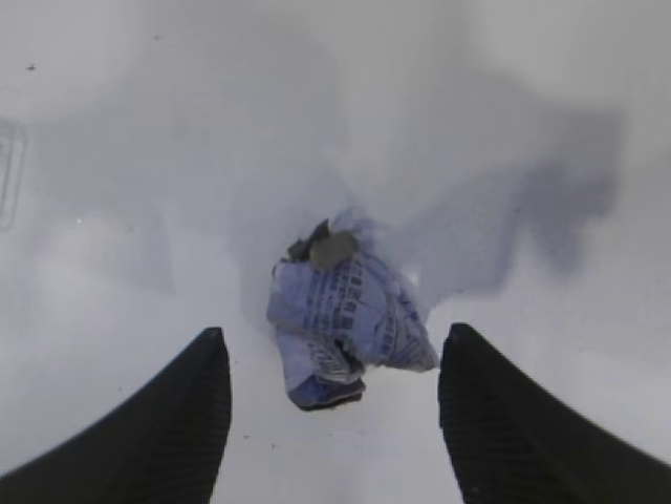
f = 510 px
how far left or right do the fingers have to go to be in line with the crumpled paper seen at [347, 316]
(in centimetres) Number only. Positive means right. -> 0.4
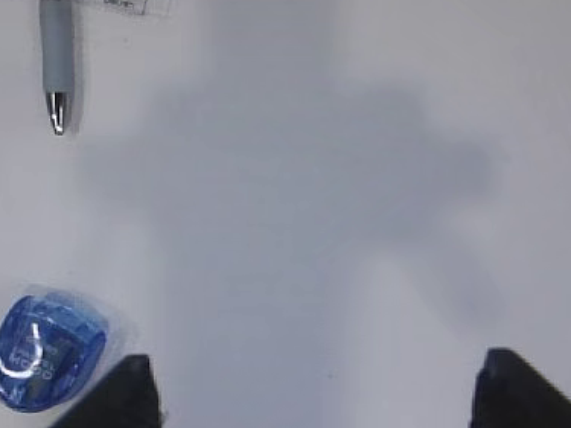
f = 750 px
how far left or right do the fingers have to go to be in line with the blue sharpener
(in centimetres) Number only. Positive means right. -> -9.6
